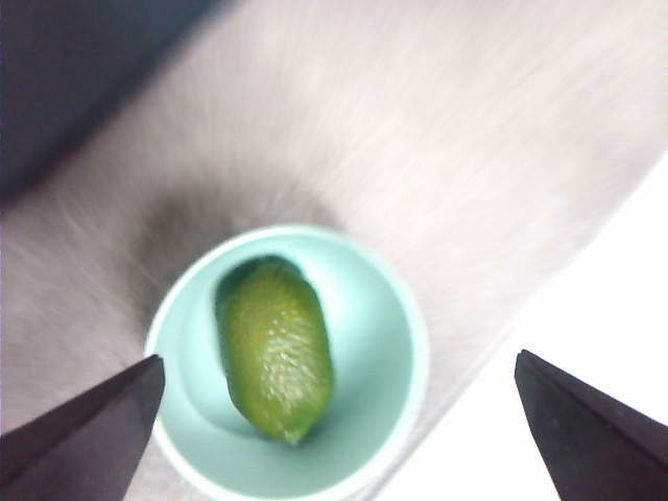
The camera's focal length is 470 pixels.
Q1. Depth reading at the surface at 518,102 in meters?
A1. 0.283

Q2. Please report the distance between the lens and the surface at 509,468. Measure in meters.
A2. 0.284

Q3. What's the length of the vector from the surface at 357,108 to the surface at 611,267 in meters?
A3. 0.187

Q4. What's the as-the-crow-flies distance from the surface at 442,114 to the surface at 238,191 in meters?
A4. 0.124

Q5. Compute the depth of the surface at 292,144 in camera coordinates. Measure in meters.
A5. 0.253

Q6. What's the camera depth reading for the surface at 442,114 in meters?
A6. 0.272

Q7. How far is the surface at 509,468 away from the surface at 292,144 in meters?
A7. 0.227

